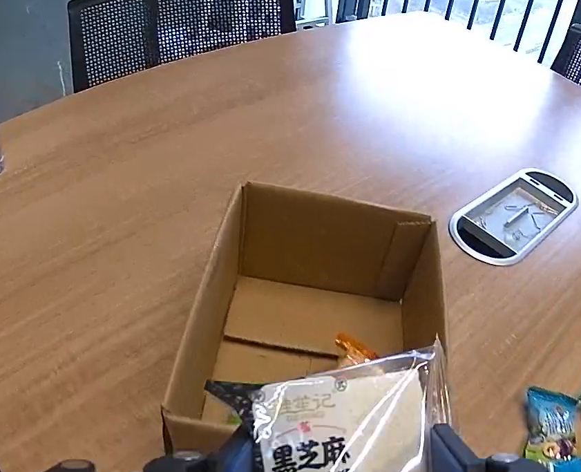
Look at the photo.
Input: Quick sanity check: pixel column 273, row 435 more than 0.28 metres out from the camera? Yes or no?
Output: no
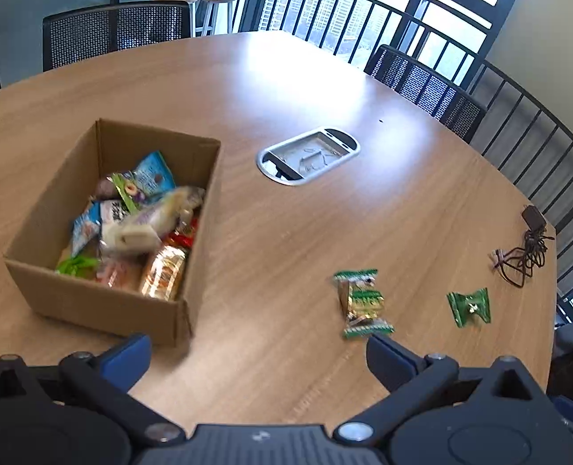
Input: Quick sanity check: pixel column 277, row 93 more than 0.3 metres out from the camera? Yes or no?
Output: yes
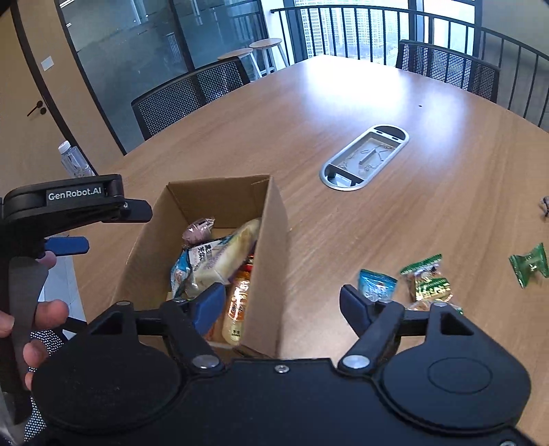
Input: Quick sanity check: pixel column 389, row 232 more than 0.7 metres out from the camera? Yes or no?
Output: no
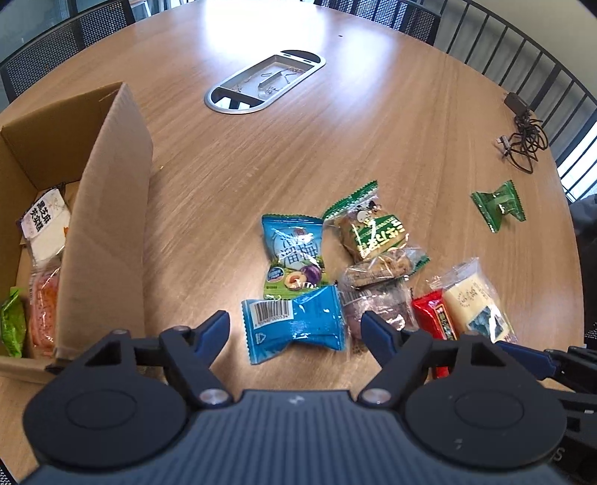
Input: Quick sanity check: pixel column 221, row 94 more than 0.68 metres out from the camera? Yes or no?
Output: no
